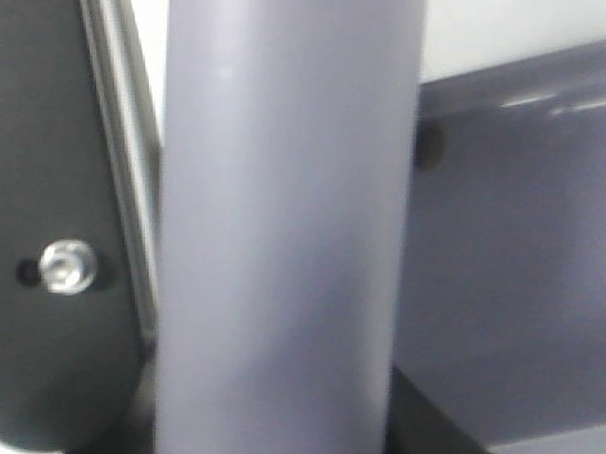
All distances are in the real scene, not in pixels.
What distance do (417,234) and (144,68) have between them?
0.10 meters

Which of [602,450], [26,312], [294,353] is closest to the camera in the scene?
[294,353]

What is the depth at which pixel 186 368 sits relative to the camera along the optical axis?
7.9cm

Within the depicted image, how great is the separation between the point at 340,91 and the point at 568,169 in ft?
0.39

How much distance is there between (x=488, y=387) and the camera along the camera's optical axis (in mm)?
175

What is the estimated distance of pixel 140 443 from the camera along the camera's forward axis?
82 mm

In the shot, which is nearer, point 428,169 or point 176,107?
point 176,107

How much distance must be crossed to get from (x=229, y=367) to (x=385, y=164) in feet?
0.10

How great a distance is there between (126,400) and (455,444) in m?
0.05

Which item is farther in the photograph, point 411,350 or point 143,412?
point 411,350

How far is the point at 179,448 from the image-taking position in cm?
8.1

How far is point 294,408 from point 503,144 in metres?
0.12

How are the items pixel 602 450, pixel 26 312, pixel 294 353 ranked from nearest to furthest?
1. pixel 294 353
2. pixel 26 312
3. pixel 602 450

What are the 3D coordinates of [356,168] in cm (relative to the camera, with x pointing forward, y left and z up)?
(7.6, -0.6, 0.7)

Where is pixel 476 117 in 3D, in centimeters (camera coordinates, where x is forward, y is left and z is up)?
(18.1, -4.8, 3.0)

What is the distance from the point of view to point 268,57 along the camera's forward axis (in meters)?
0.07

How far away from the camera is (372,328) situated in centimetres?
8.1

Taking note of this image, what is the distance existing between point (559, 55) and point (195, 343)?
0.450 ft

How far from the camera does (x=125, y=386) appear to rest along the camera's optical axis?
0.335 feet

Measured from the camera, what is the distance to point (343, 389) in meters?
0.08

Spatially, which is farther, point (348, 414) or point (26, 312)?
point (26, 312)

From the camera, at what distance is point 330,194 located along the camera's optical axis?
0.246 ft

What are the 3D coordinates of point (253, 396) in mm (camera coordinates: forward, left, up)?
(77, 6, -20)
